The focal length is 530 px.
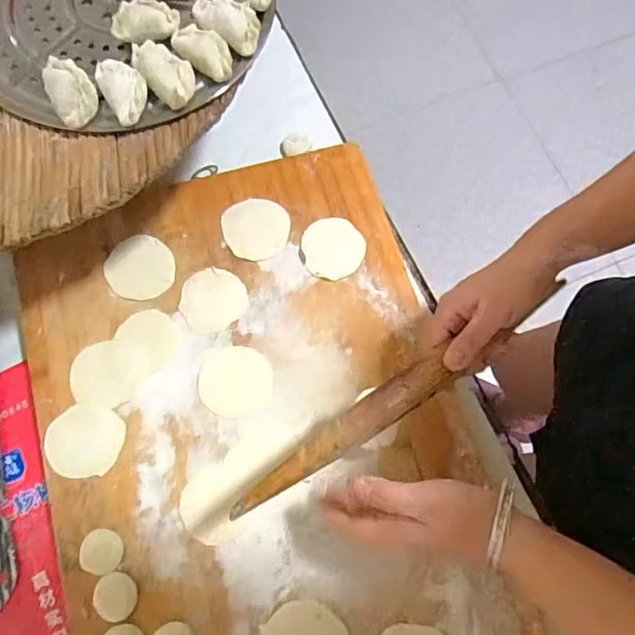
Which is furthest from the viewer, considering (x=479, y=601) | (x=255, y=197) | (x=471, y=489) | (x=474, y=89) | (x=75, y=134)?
(x=474, y=89)

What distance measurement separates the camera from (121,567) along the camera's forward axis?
44.6cm

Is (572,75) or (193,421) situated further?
(572,75)

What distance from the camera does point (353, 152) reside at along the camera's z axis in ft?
1.891

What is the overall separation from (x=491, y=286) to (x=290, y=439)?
8.64 inches

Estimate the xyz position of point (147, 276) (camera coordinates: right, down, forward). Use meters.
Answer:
(-0.167, -0.040, 0.522)

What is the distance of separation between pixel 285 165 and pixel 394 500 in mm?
363

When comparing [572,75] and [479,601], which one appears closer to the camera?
[479,601]

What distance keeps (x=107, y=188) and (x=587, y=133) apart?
60.09 inches

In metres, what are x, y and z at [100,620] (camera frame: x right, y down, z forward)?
(-0.174, 0.243, 0.431)

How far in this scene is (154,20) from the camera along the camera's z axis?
41.7 cm

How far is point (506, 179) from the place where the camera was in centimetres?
150.5

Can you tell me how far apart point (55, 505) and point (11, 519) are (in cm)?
4.7

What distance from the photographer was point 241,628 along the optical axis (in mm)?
439

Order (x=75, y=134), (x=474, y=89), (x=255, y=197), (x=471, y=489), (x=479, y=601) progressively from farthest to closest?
1. (x=474, y=89)
2. (x=255, y=197)
3. (x=479, y=601)
4. (x=75, y=134)
5. (x=471, y=489)

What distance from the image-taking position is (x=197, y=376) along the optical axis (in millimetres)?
495

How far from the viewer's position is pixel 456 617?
448mm

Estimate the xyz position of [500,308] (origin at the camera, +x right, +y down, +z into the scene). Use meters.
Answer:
(0.141, -0.007, 0.411)

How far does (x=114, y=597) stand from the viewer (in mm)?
436

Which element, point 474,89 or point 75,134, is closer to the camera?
point 75,134

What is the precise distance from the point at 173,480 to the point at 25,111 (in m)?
0.325

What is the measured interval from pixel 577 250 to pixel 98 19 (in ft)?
1.397

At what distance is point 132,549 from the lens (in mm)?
451
